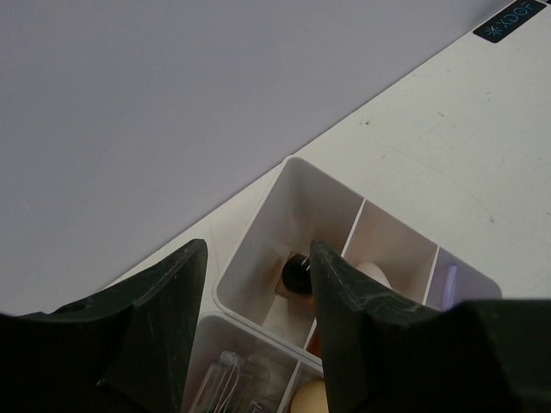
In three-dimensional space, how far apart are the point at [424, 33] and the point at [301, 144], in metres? Close to 0.185 metres.
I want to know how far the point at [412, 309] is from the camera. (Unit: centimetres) Maybe 7.3 centimetres.
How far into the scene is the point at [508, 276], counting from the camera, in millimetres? 278 millimetres or so.
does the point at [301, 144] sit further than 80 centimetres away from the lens No.
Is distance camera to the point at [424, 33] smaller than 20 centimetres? No.
